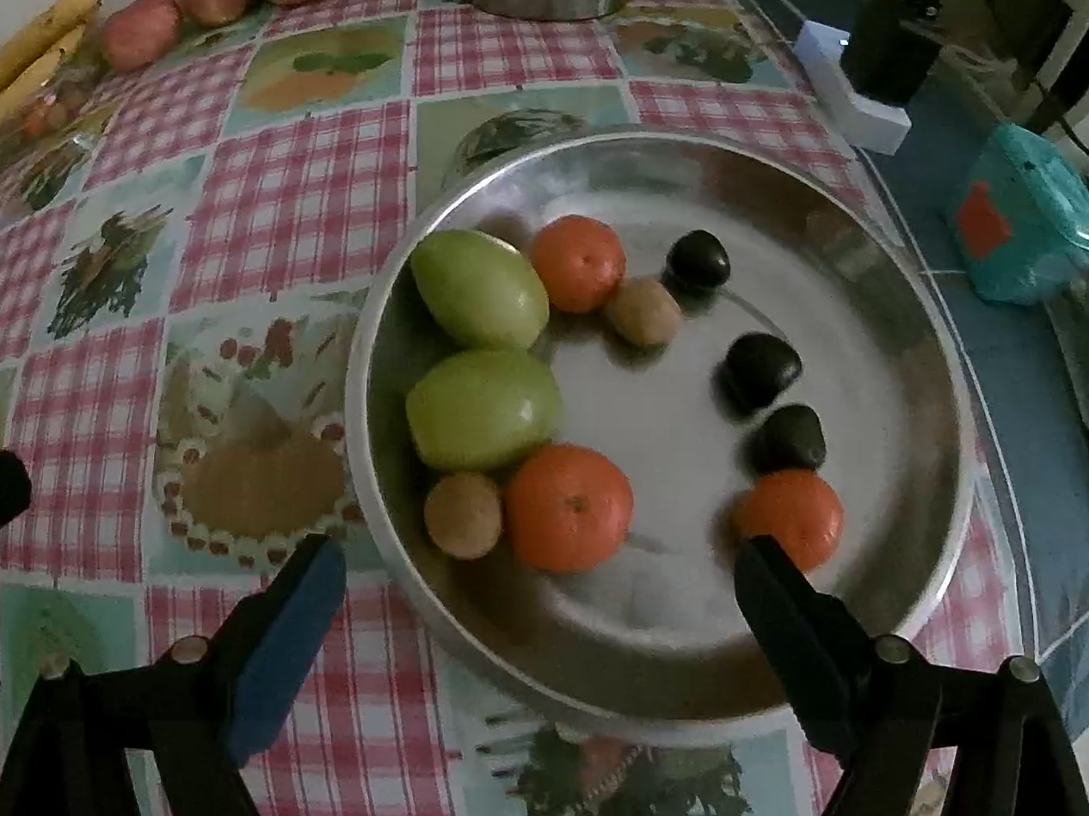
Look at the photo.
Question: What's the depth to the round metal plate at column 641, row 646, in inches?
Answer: 6.1 in.

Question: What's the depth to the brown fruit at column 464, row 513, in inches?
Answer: 5.8 in.

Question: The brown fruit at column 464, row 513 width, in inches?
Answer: 0.9 in.

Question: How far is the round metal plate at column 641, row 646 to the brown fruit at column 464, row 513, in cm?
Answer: 7.3 cm.

